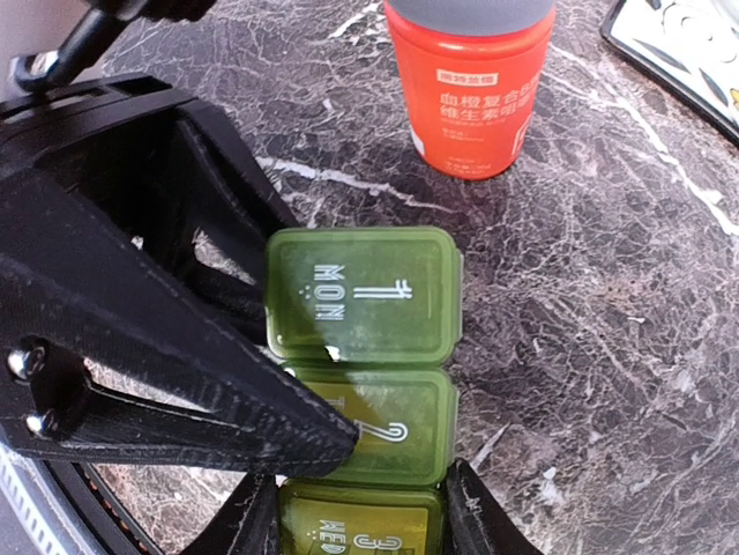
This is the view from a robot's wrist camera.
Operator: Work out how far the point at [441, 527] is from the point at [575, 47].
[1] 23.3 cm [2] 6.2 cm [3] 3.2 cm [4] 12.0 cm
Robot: [1] 23.3 cm
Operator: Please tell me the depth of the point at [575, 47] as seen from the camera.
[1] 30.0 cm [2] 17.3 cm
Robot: [2] 17.3 cm
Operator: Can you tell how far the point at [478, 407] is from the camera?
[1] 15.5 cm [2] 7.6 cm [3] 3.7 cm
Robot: [1] 15.5 cm
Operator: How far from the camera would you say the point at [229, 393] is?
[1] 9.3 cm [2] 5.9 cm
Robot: [2] 5.9 cm
